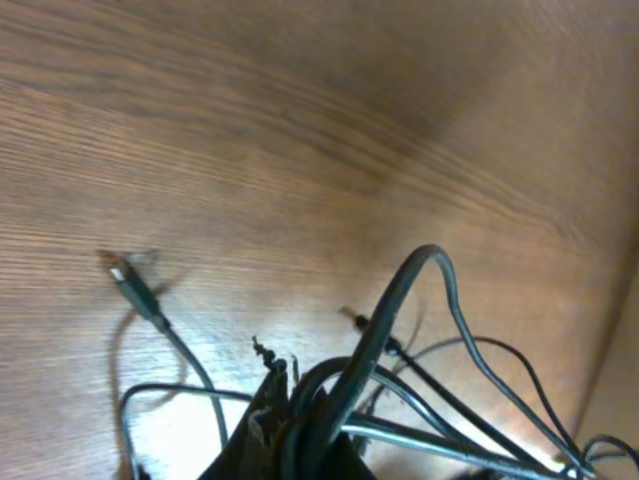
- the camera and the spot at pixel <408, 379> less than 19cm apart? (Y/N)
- N.
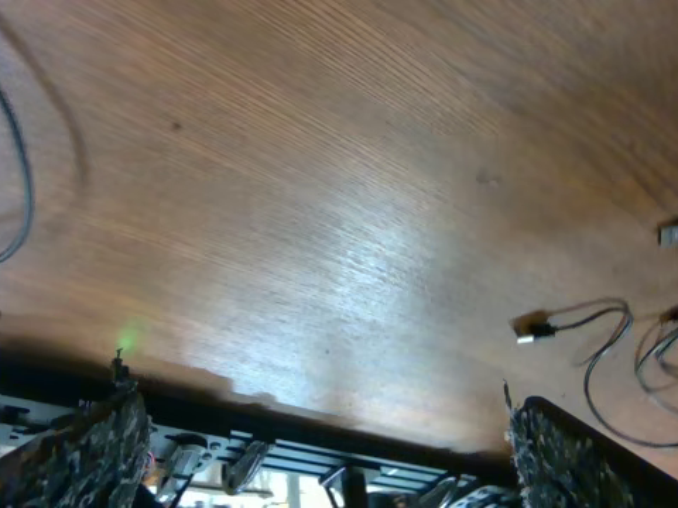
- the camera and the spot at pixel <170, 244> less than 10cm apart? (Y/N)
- N.
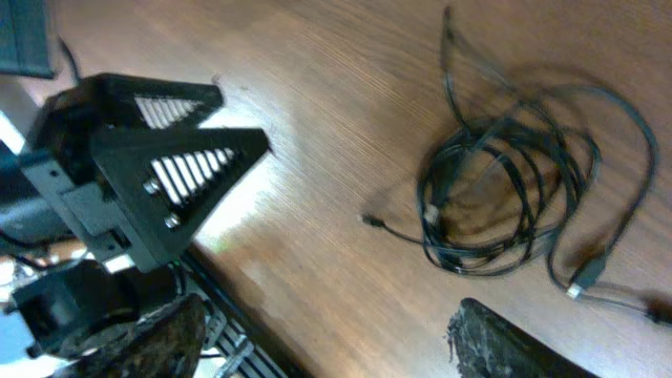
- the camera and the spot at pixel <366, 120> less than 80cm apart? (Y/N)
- Y.
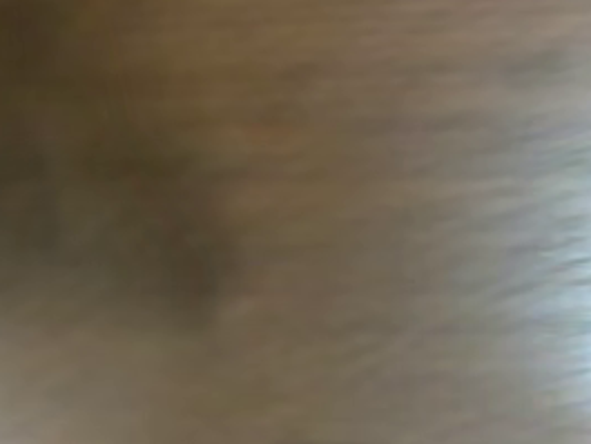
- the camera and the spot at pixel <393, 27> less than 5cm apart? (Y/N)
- N.
